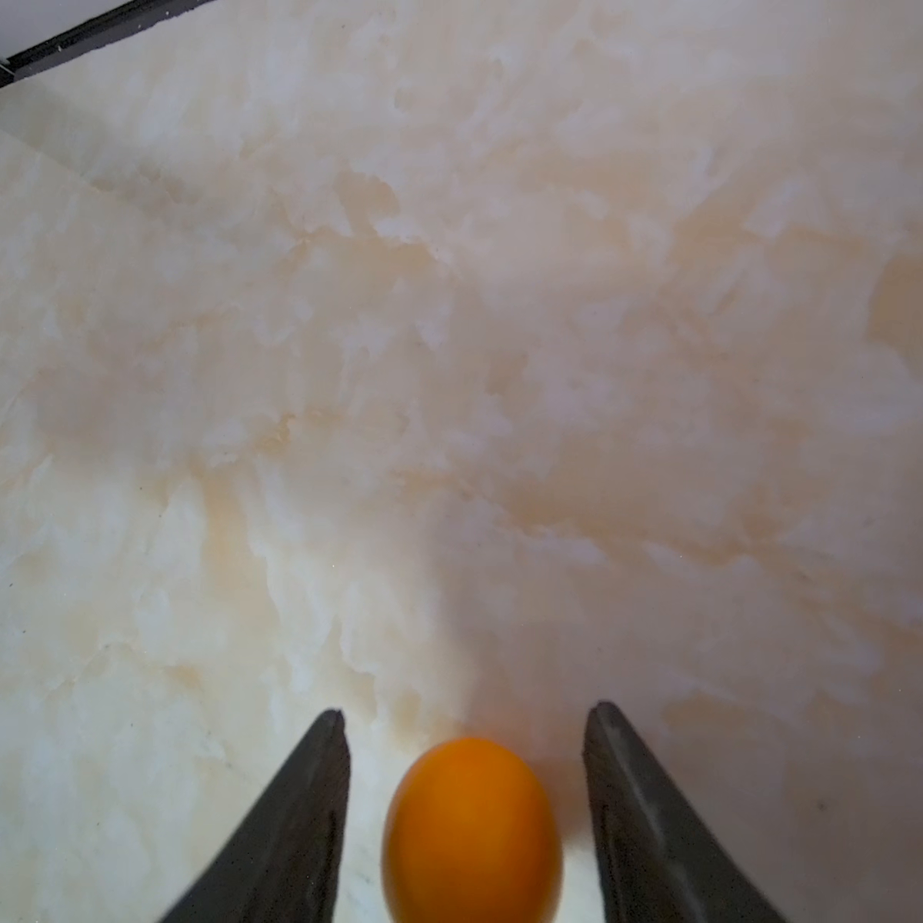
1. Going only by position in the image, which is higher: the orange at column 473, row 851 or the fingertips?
the fingertips
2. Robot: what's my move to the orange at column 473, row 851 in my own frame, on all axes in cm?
0.2 cm right; 0.7 cm down; 1.4 cm back
